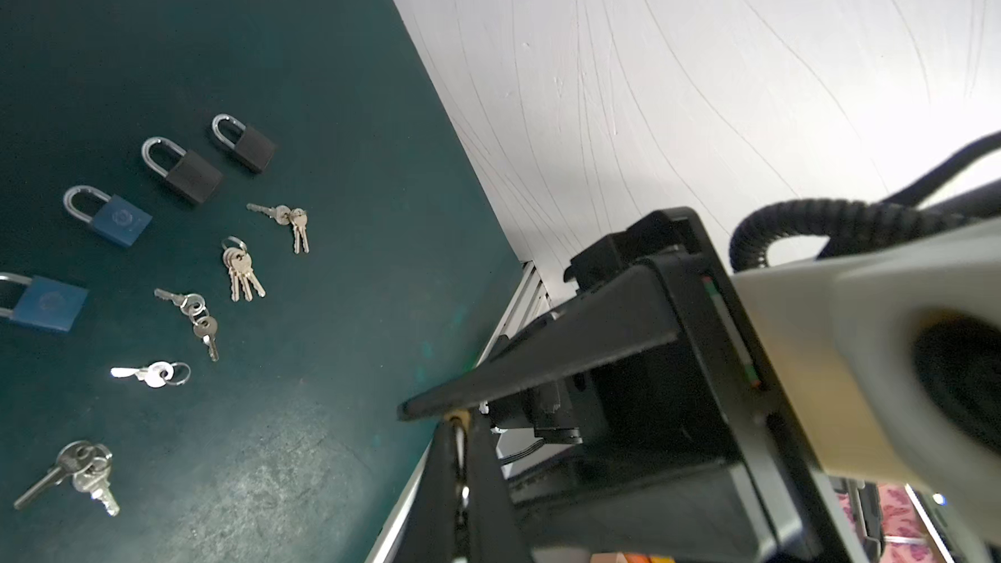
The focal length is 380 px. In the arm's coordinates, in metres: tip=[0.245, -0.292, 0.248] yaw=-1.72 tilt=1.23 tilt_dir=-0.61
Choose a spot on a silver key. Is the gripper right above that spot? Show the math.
Silver key: pixel (90, 480)
Where the gripper would land: (131, 464)
Gap right in the image ≈ -0.016 m
Gap up in the image ≈ -0.007 m
Image right, in the arm's axes = (cos(yaw), sin(yaw)) = (cos(-1.72), sin(-1.72)) = (-0.149, -0.989)
Image up, in the arm's axes = (-sin(yaw), cos(yaw)) = (0.989, -0.149)
Move = gap right · image right + gap up · image up = -0.016 · (-0.149, -0.989) + (-0.007) · (0.989, -0.149) = (-0.005, 0.017) m
Goal = tip + move = (0.245, -0.292) + (-0.005, 0.017) = (0.240, -0.275) m
Length of the move = √((-0.005)² + 0.017²) = 0.018 m
Lined up (within 0.02 m)? 0.018 < 0.02, so yes
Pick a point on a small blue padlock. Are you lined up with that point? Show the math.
Small blue padlock: pixel (120, 220)
Where the gripper would land: (131, 464)
Gap right in the image ≈ -0.055 m
Gap up in the image ≈ 0.126 m
Image right, in the arm's axes = (cos(yaw), sin(yaw)) = (cos(-1.72), sin(-1.72)) = (-0.149, -0.989)
Image up, in the arm's axes = (-sin(yaw), cos(yaw)) = (0.989, -0.149)
Move = gap right · image right + gap up · image up = -0.055 · (-0.149, -0.989) + 0.126 · (0.989, -0.149) = (0.133, 0.036) m
Goal = tip + move = (0.245, -0.292) + (0.133, 0.036) = (0.378, -0.256) m
Length of the move = √(0.133² + 0.036²) = 0.138 m
Lined up (within 0.02 m)? 0.138 ≥ 0.02, so no
